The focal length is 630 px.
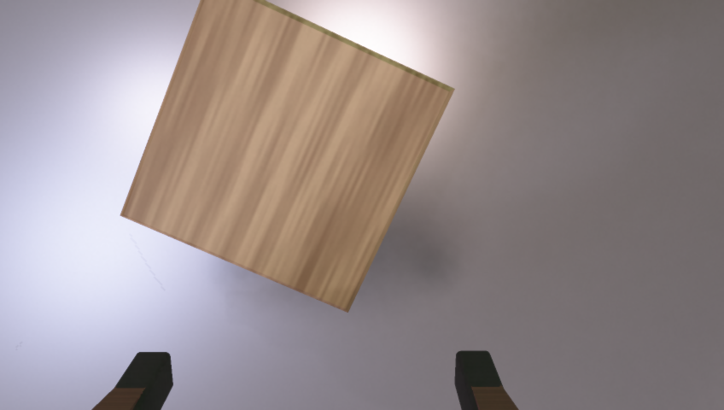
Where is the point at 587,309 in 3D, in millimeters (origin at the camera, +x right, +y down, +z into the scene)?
(63, 29, 176)

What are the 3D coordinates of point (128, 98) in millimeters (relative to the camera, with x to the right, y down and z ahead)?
(-61, -28, 164)

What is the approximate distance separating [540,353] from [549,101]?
7.1cm

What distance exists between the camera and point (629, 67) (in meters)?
0.161

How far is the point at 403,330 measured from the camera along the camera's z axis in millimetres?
178

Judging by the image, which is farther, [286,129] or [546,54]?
[546,54]

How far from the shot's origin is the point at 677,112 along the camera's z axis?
0.536 feet

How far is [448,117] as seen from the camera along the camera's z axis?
0.164 metres

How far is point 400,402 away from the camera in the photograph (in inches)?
7.20

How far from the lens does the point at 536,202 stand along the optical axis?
0.555 feet

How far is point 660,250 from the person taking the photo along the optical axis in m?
0.172

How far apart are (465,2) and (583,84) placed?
0.037 m

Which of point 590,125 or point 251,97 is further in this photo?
point 590,125

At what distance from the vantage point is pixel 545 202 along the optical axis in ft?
0.555

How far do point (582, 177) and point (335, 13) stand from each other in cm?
7.8

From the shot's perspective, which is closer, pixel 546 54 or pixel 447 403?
pixel 546 54

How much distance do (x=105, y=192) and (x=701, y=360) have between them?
174 mm

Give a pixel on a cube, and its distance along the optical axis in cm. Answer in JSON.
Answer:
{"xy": [283, 148], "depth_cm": 11.7}
